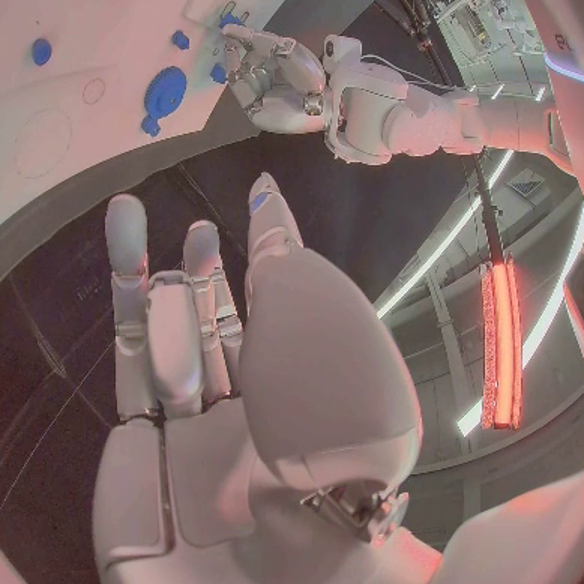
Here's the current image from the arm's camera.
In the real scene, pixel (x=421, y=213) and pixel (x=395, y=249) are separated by 254 mm, point to point.
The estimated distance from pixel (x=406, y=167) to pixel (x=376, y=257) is 478 mm.
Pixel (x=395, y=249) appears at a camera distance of 1201 mm.
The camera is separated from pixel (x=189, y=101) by 233 mm.
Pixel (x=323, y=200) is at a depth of 1076 mm.
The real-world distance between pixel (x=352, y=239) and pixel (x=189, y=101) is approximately 1068 mm.
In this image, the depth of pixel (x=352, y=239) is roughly 1169 mm.
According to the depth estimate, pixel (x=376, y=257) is 1218 mm from the camera.
